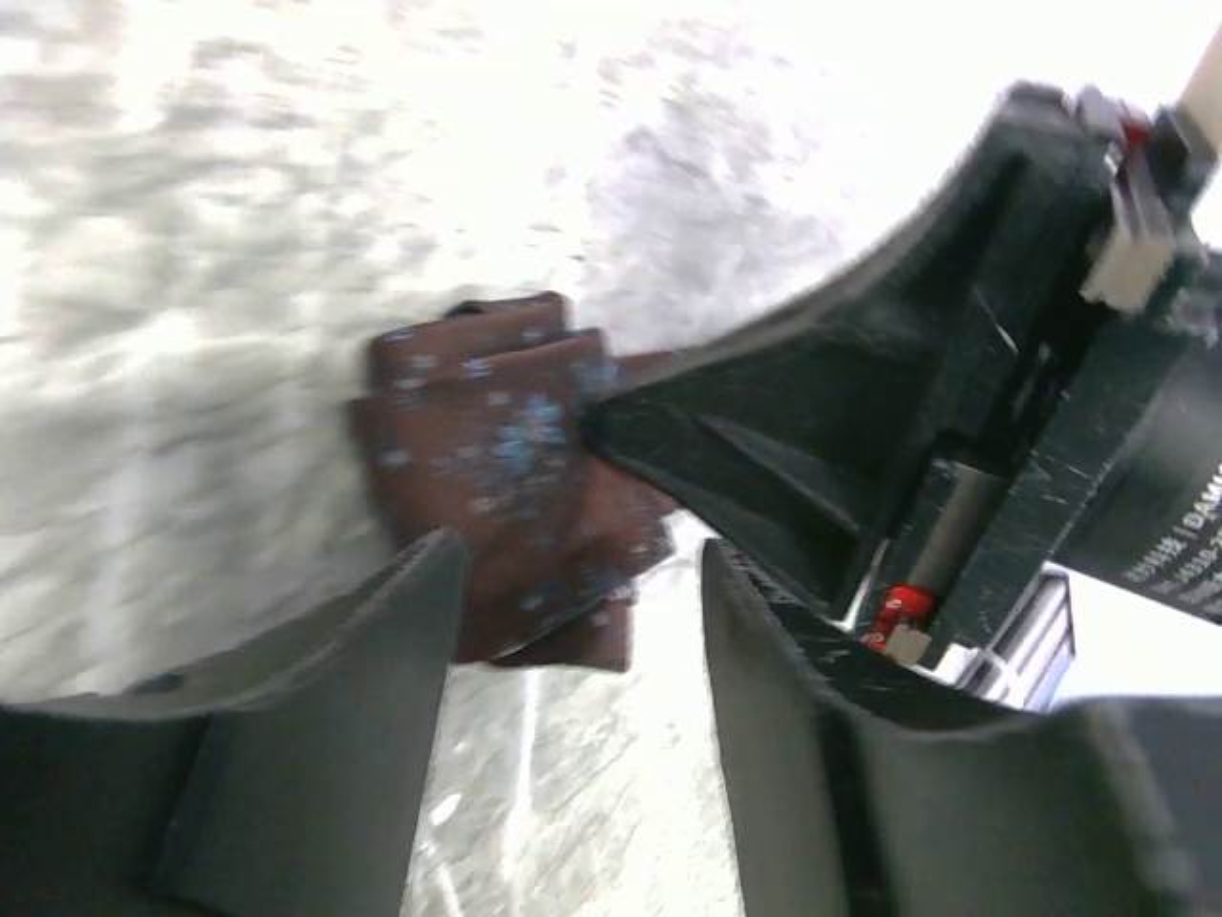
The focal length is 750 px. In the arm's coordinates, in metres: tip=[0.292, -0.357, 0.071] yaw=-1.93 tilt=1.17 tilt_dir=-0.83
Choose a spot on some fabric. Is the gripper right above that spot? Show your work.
Fabric: pixel (468, 415)
Going straight down, the gripper lands at: (505, 548)
Offset right in the picture ~ -0.008 m
Offset up in the picture ~ 0.029 m
Picture right, in the arm's axes = (cos(yaw), sin(yaw)) = (cos(-1.93), sin(-1.93)) = (-0.352, -0.936)
Picture up, in the arm's axes = (-sin(yaw), cos(yaw)) = (0.936, -0.352)
Move = offset right * picture right + offset up * picture up = -0.008 * (-0.352, -0.936) + 0.029 * (0.936, -0.352) = (0.030, -0.003) m
Goal = tip + move = (0.292, -0.357) + (0.030, -0.003) = (0.322, -0.360) m
Length of the move = sqrt(0.030**2 + (-0.003)**2) = 0.030 m
Lined up (within 0.02 m)? 0.030 >= 0.02, so no
